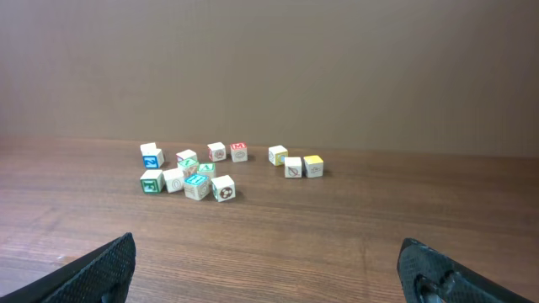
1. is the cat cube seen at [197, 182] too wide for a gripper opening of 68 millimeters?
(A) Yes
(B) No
B
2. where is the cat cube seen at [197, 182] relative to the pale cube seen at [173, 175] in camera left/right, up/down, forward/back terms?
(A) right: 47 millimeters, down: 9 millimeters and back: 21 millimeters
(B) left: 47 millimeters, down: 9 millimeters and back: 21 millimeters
A
